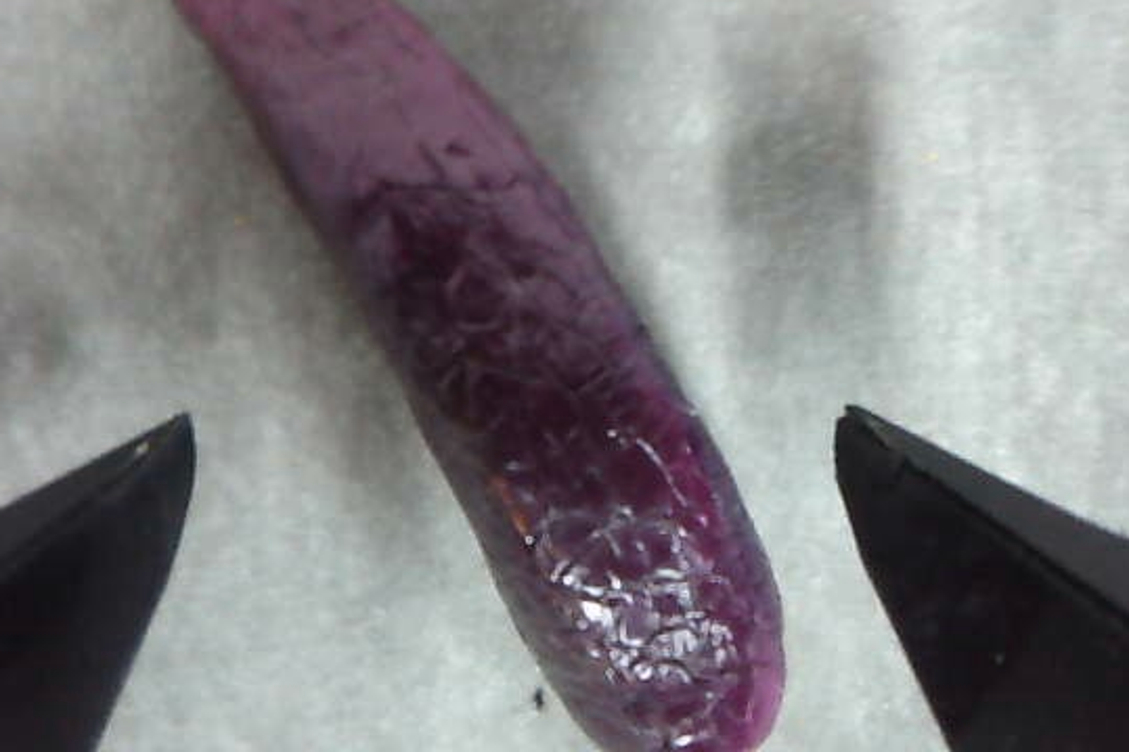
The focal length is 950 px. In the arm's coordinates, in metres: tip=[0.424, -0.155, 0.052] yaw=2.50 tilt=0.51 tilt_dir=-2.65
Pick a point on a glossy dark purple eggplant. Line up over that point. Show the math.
Glossy dark purple eggplant: pixel (598, 495)
Going straight down, the gripper lands at: (513, 440)
Gap right in the image ≈ 0.012 m
Gap up in the image ≈ -0.007 m
Image right, in the arm's axes = (cos(yaw), sin(yaw)) = (cos(2.50), sin(2.50)) = (-0.801, 0.598)
Image up, in the arm's axes = (-sin(yaw), cos(yaw)) = (-0.598, -0.801)
Move = gap right × image right + gap up × image up = 0.012 × (-0.801, 0.598) + (-0.007) × (-0.598, -0.801) = (-0.005, 0.013) m
New position = tip + move = (0.424, -0.155) + (-0.005, 0.013) = (0.419, -0.142) m
Distance to move = √((-0.005)² + 0.013²) = 0.014 m
Lined up to begin with (within 0.02 m)? 0.014 < 0.02, so yes
